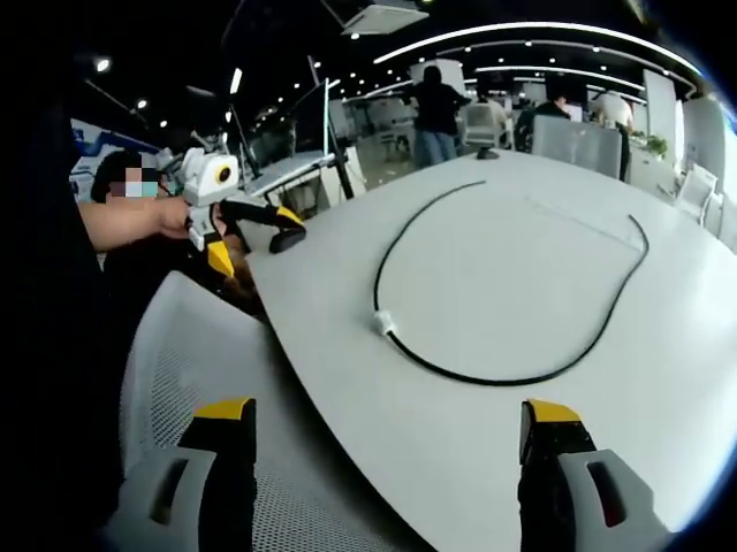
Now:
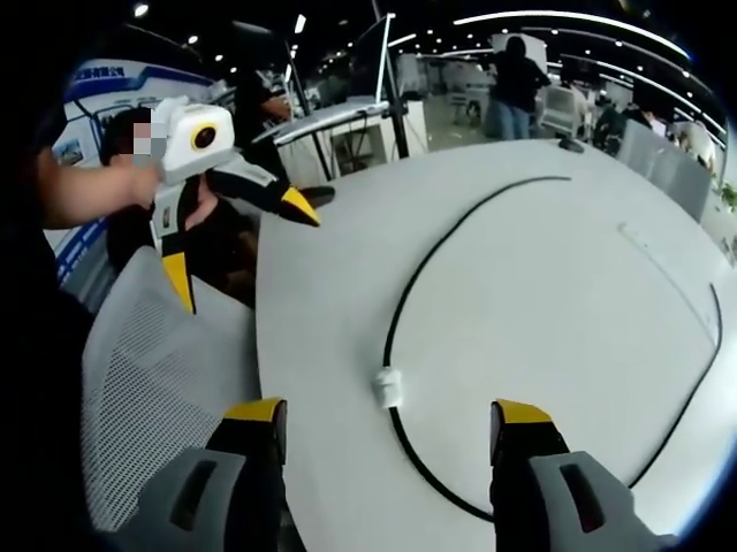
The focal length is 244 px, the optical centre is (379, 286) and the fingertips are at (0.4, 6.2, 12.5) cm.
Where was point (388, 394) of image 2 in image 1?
[384, 324]
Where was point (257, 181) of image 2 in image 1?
[257, 204]
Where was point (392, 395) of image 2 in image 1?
[386, 324]
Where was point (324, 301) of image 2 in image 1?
[319, 293]
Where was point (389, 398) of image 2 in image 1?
[385, 326]
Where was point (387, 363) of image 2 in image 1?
[378, 309]
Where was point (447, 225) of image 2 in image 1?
[397, 231]
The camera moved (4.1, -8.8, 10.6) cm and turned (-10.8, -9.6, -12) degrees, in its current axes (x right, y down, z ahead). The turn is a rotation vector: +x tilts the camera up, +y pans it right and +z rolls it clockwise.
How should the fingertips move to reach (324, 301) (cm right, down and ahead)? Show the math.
Match in image 1: (319, 293)
Lens distortion: small
Without the rotation = (319, 293) rotated by (10.8, 9.6, 12) degrees = (365, 239)
Shift in y = 239 - 301 = -62 px
Pixels from centre = 239 - 286 = -47 px
Depth = (focal length * move down - pixels from centre * move ahead) / shift = (244 * (-8.8) - (-47) * 10.6) / (-62) = (-2147.2 - (-498.2)) / (-62) = -1649 / (-62) = 26.6 cm
Right of the camera = (x - centre x) * depth / focal length = (324 - 379) * 26.6 / 244 = -6.0 cm
Down from the camera = (y - centre y) * depth / focal length = (301 - 286) * 26.6 / 244 = 1.6 cm
Offset = (right, down, depth) - fingertips = (-6.0, 1.6, 26.6) - (0.4, 6.2, 12.5) = (-6.4, -4.6, 14.1) cm
Would the fingertips close on that exact spot? no
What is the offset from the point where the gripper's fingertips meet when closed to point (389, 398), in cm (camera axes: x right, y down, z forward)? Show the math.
Match in image 1: (385, 326)
Lens distortion: too large to triangulate
Estimated depth: about 17.7 cm
Right of the camera: about 0.8 cm
Down from the camera: about 8.8 cm
Offset = (right, down, depth) - fingertips = (0.8, 8.8, 17.7) - (0.4, 6.2, 12.5) = (0.4, 2.6, 5.2) cm
Would the fingertips close on that exact spot? no
